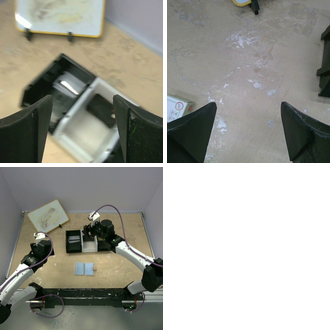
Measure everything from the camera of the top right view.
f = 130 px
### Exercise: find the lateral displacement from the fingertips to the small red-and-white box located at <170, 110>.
I'd say 16.8 cm to the left.

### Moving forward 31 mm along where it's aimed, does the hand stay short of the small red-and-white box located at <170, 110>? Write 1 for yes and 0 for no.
1

